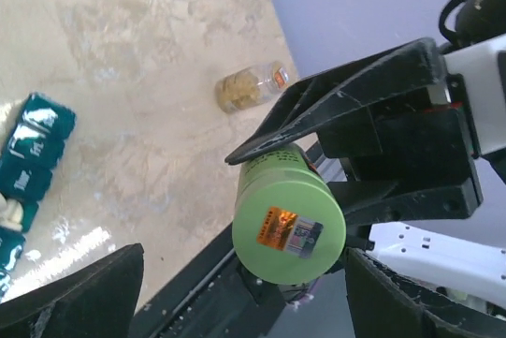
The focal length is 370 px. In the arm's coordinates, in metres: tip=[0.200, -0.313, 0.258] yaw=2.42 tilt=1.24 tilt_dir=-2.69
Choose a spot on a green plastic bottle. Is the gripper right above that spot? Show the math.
Green plastic bottle: pixel (288, 228)
Spot straight below the gripper: (29, 262)
Gap right in the picture ≈ 0.018 m
Gap up in the picture ≈ 0.011 m
Picture right, in the arm's axes = (cos(yaw), sin(yaw)) = (cos(2.42), sin(2.42)) = (-0.751, 0.661)
Picture up, in the arm's axes = (-sin(yaw), cos(yaw)) = (-0.661, -0.751)
Move = gap right × picture right + gap up × picture up = 0.018 × (-0.751, 0.661) + 0.011 × (-0.661, -0.751) = (-0.021, 0.004) m
Target = tip + move = (0.200, -0.313) + (-0.021, 0.004) = (0.179, -0.309) m
Length of the move = √((-0.021)² + 0.004²) = 0.021 m
Lined up (within 0.02 m)? 0.021 ≥ 0.02, so no
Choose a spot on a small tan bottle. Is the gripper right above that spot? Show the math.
Small tan bottle: pixel (254, 85)
Spot straight below the gripper: (29, 262)
Gap right in the picture ≈ 0.204 m
Gap up in the picture ≈ 0.224 m
Picture right, in the arm's axes = (cos(yaw), sin(yaw)) = (cos(2.42), sin(2.42)) = (-0.751, 0.661)
Picture up, in the arm's axes = (-sin(yaw), cos(yaw)) = (-0.661, -0.751)
Move = gap right × picture right + gap up × picture up = 0.204 × (-0.751, 0.661) + 0.224 × (-0.661, -0.751) = (-0.301, -0.033) m
Target = tip + move = (0.200, -0.313) + (-0.301, -0.033) = (-0.101, -0.346) m
Length of the move = √((-0.301)² + (-0.033)²) = 0.303 m
Lined up (within 0.02 m)? 0.303 ≥ 0.02, so no
